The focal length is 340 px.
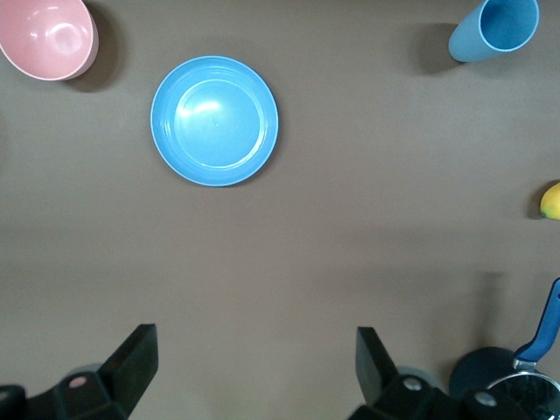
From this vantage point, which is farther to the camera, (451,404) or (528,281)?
(528,281)

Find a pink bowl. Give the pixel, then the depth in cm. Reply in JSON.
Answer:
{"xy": [45, 35], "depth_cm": 51.6}

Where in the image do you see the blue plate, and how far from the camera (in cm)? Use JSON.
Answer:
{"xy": [214, 122], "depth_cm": 54.3}

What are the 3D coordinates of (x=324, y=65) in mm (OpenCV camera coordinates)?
(67, -233, 538)

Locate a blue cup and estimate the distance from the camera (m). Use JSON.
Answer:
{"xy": [494, 31], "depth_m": 0.504}

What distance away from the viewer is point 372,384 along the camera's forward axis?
12.2 cm

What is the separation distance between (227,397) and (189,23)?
2.162ft

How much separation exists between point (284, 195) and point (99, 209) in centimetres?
31.6

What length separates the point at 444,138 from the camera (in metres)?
0.562

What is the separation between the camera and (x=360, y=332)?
0.141 m

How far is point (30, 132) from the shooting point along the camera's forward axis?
547 millimetres

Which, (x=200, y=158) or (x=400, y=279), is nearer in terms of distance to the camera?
(x=200, y=158)

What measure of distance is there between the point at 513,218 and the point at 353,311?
324mm

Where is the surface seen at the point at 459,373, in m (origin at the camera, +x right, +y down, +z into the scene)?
(0.325, 0.296, 0.614)

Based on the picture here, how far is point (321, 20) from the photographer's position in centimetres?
52.7

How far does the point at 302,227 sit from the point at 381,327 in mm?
239

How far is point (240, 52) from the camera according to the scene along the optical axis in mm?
533

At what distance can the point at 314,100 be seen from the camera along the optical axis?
54.7cm

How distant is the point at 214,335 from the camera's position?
61.5 centimetres

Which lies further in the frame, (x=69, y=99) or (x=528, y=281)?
(x=528, y=281)
